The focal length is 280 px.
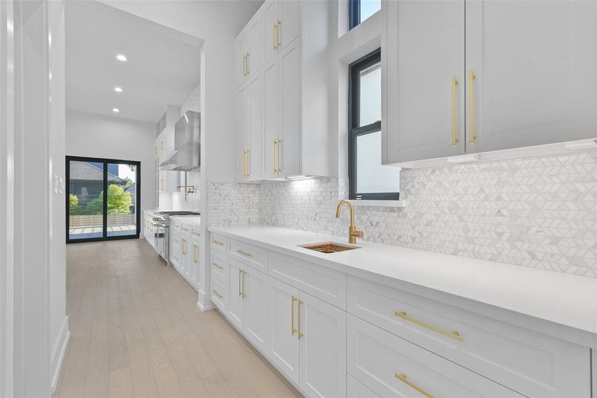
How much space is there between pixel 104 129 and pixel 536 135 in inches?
344

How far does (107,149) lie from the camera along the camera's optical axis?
727 centimetres

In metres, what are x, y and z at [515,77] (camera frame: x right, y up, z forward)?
(0.81, 0.45, 1.04)

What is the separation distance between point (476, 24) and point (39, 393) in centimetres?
233

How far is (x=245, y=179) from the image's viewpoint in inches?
117

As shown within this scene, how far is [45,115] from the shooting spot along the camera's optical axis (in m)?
1.19

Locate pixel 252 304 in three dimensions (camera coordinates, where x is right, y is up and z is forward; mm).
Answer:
(-351, -801, 2121)

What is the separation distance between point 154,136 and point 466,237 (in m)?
8.41

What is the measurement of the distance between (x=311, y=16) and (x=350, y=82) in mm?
594

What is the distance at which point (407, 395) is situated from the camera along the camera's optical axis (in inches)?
42.3

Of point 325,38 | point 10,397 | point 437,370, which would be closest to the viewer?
point 10,397

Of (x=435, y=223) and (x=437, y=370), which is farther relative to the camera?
(x=435, y=223)

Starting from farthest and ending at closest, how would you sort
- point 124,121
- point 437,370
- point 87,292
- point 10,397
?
1. point 124,121
2. point 87,292
3. point 437,370
4. point 10,397

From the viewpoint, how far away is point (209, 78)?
3.02 meters

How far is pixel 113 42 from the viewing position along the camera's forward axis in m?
3.90

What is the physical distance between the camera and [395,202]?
1.79 metres

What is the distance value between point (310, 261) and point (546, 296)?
3.14 ft

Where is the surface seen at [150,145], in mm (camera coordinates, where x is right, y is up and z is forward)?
(-4181, 1513, 7883)

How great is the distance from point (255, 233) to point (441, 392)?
5.64 ft

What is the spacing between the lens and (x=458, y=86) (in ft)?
3.96

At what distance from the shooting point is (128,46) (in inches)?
157

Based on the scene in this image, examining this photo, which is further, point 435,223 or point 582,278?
point 435,223

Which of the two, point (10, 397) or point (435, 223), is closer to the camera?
point (10, 397)
